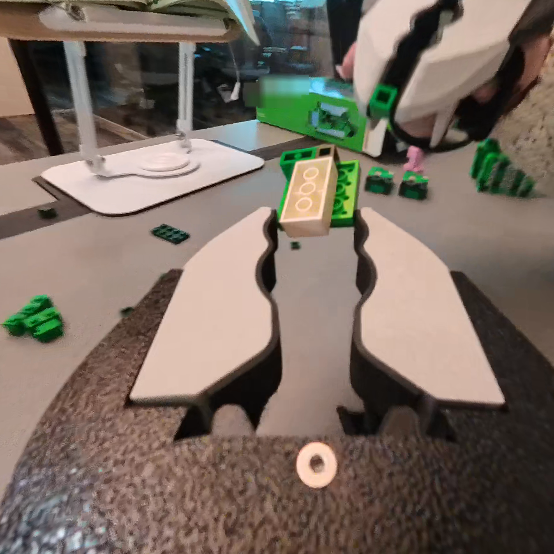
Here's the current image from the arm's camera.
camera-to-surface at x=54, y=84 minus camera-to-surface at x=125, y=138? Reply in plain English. The surface at x=54, y=84 sits deeper in the scene than the surface at x=125, y=138, by 74.4 cm.
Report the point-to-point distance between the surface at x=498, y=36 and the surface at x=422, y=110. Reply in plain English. Taking depth into account, the surface at x=498, y=36 and the surface at x=422, y=110 are 4.4 cm apart.
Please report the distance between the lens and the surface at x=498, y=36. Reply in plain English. The z-distance from the camera to the surface at x=498, y=36 is 11.1 cm.
